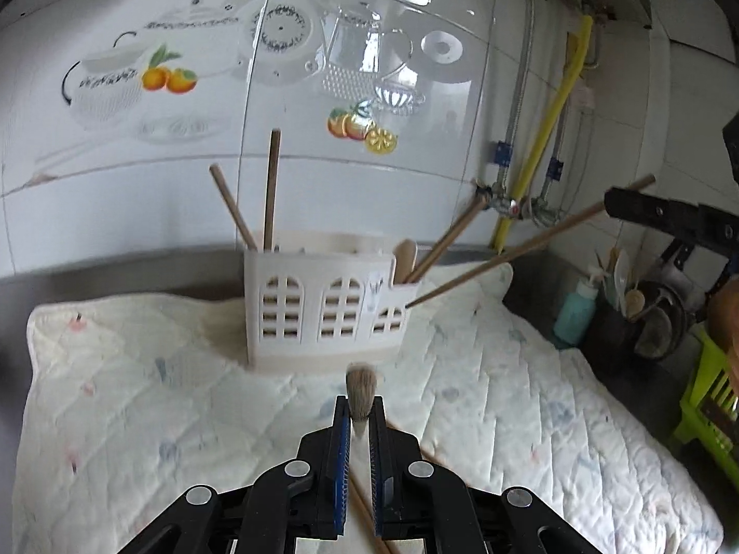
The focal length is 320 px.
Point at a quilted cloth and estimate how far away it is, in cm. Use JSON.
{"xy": [146, 405], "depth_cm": 26.3}
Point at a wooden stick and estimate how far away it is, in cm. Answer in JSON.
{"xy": [235, 213], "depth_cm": 23.6}
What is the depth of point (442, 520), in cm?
6.0
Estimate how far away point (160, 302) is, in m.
0.32
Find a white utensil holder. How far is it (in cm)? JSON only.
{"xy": [325, 304], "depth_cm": 32.0}
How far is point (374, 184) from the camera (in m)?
0.40
